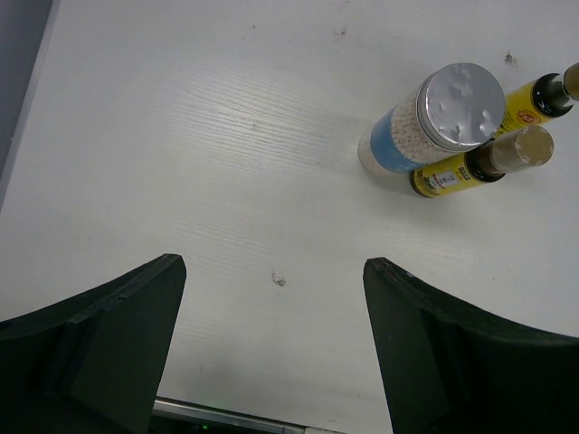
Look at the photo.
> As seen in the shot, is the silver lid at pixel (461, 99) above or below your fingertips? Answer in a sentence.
The silver lid at pixel (461, 99) appears above the fingertips in the shot.
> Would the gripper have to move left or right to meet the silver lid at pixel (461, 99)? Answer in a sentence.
With respect to the fingers, the silver lid at pixel (461, 99) is located on the right.
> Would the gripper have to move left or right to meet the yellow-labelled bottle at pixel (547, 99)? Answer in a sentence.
With respect to the fingers, the yellow-labelled bottle at pixel (547, 99) is located on the right.
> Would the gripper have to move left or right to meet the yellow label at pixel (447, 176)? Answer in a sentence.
With respect to the fingers, the yellow label at pixel (447, 176) is located on the right.
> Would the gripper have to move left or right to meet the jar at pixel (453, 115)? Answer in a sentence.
With respect to the fingers, the jar at pixel (453, 115) is located on the right.
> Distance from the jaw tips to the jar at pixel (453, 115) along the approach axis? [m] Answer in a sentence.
Along the gripper's pointing direction, the jar at pixel (453, 115) lies ahead of the fingertips by 0.116m.
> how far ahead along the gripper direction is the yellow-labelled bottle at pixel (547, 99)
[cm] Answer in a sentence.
Along where the gripper points, the separation between its tips and the yellow-labelled bottle at pixel (547, 99) is 16.8cm.
